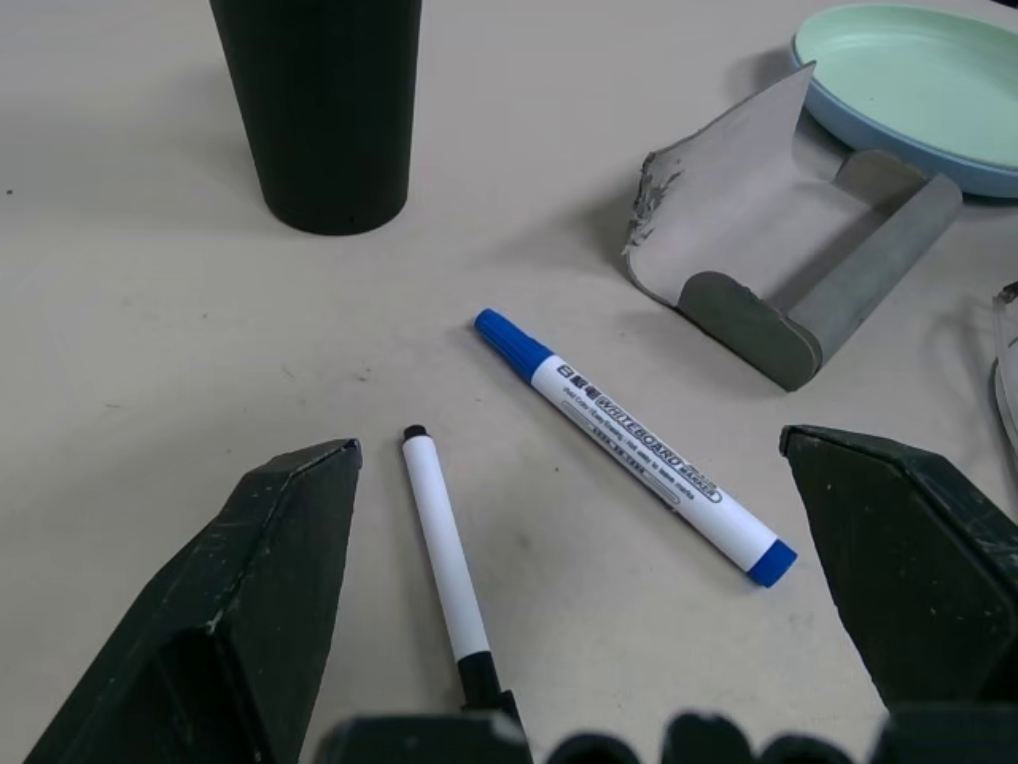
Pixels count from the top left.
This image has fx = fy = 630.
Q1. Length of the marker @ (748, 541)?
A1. 11.0 cm

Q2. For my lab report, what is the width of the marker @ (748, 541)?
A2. 1.2 cm

